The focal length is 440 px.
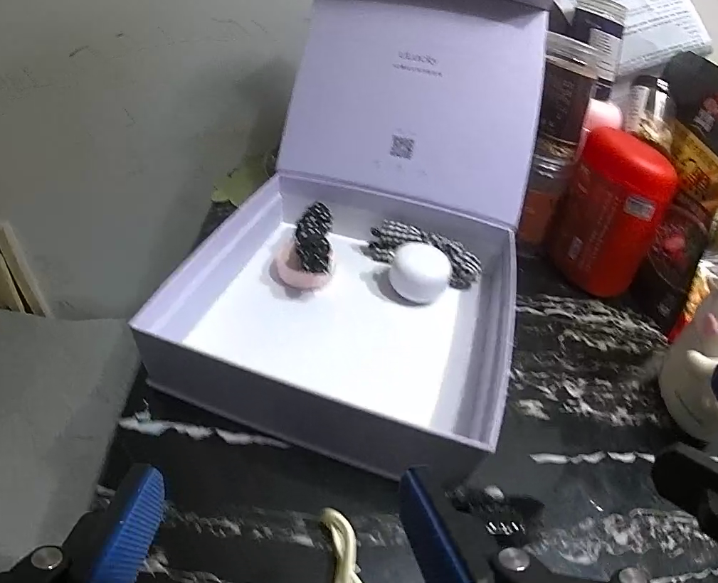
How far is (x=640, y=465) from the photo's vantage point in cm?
26.8

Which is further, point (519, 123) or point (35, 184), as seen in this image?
point (35, 184)

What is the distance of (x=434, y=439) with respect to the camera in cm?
21.4

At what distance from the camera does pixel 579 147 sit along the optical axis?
385mm

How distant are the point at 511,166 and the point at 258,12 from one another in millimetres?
342

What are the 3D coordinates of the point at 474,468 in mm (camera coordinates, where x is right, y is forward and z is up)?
(66, 220, -94)

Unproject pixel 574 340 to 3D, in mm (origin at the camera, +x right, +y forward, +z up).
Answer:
(197, 361, -37)

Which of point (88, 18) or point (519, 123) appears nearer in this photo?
point (519, 123)

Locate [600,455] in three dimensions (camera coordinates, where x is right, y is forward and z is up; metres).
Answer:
(0.186, 0.273, -0.111)

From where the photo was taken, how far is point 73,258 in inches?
25.95

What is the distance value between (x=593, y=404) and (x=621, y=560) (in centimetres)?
12.8

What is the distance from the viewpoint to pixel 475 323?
1.166 ft

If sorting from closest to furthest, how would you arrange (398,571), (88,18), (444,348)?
1. (398,571)
2. (444,348)
3. (88,18)

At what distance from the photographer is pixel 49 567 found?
0.174 feet

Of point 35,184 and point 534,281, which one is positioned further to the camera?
point 35,184

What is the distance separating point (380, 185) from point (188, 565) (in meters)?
0.333

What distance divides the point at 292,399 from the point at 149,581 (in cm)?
13.4

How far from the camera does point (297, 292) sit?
0.362 m

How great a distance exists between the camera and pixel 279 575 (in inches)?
7.71

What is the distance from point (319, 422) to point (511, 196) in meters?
0.258

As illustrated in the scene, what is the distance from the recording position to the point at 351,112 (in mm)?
383

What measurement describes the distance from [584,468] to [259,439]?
23.0cm

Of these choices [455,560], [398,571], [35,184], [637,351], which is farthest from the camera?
[35,184]
